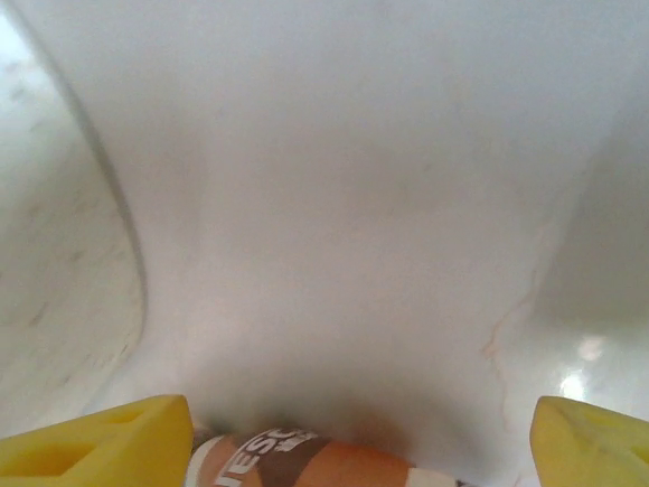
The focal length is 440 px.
| end effector lateral offset to the bottle | 2.2 centimetres left |
| TCP to the bottle along tool axis | 1.2 centimetres |
